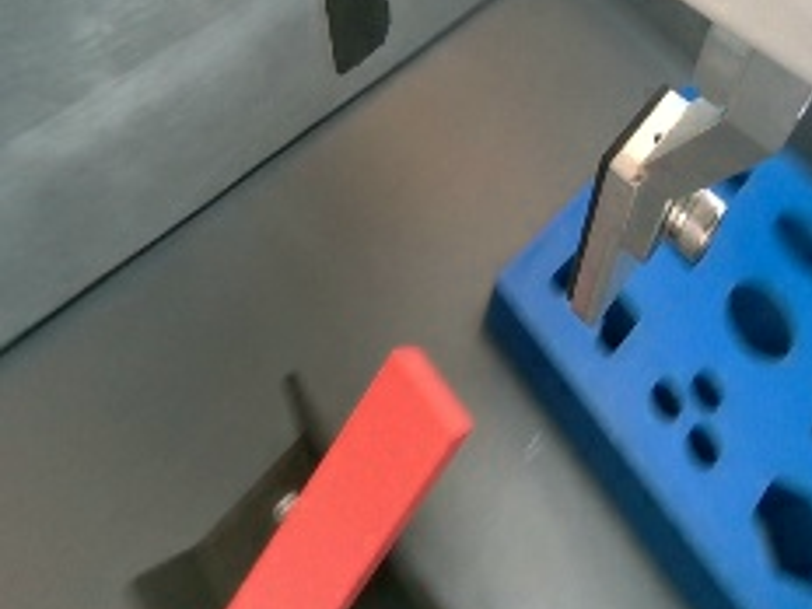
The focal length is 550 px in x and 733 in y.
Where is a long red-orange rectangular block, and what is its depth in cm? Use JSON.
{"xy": [407, 425], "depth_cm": 23.6}
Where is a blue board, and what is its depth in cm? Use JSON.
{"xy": [740, 407], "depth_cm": 31.7}
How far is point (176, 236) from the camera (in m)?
0.385
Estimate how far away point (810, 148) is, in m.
0.453
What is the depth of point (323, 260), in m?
0.389
